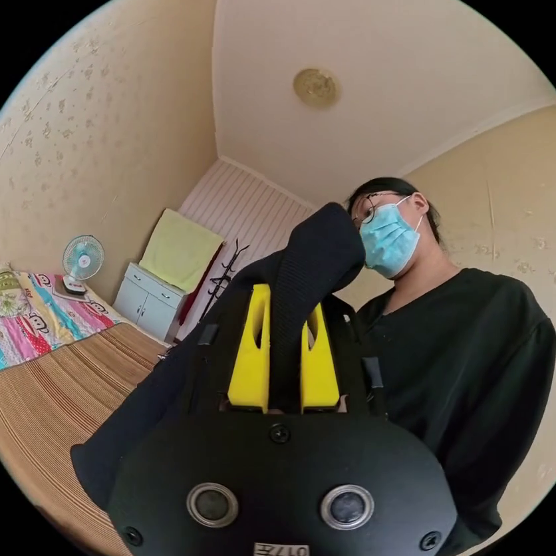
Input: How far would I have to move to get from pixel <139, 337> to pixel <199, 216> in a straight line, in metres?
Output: 1.81 meters
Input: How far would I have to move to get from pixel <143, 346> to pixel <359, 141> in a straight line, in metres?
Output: 2.43 meters
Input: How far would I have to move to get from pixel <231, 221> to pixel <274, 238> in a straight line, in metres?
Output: 0.64 meters
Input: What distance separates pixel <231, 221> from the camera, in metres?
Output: 2.45 meters
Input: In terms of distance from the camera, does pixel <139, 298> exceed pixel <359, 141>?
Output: yes
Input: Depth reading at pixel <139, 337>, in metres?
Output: 1.01 meters
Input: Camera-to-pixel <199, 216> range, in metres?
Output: 2.35 meters
